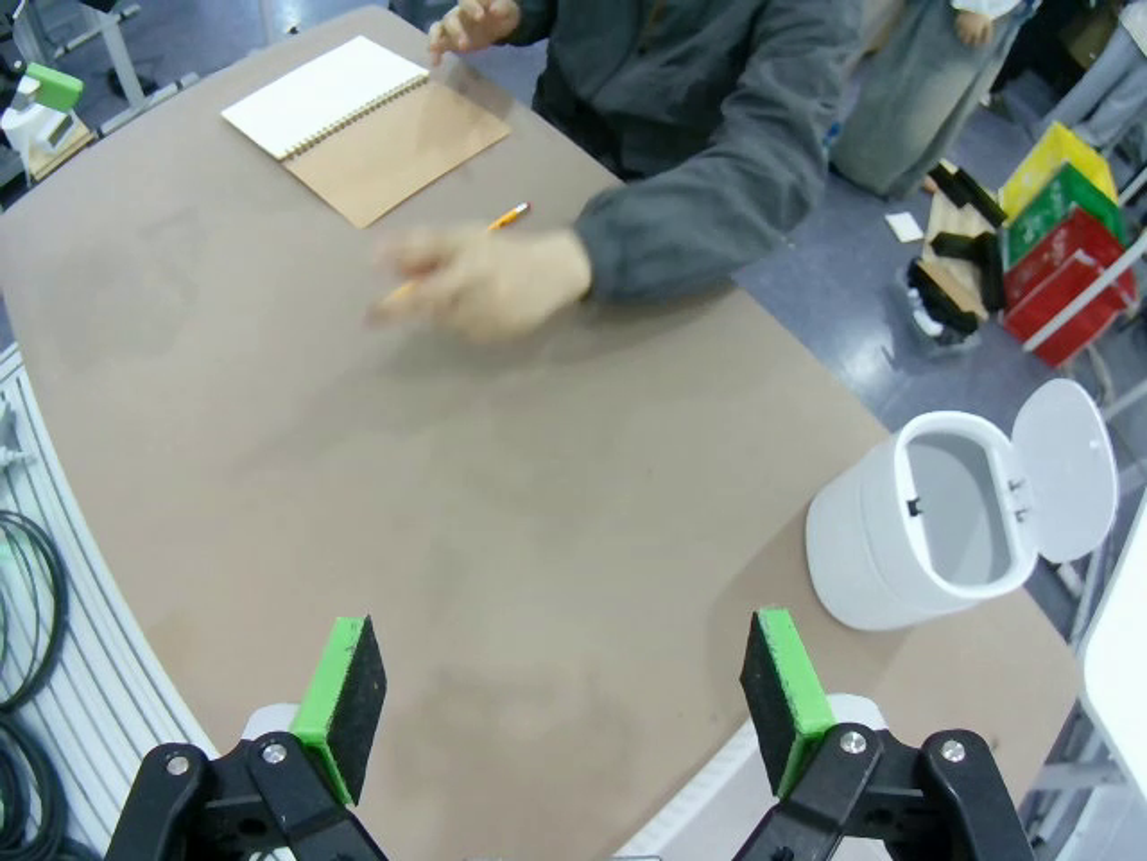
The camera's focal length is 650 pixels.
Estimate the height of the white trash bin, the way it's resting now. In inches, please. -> Its top is 8.7 inches up.
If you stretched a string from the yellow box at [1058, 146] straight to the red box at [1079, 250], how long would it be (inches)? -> Approximately 28.4 inches.
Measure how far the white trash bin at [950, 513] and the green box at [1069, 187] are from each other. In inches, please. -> Best guess: 81.1 inches.
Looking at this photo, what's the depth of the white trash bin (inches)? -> It's roughly 18.5 inches from the lens.
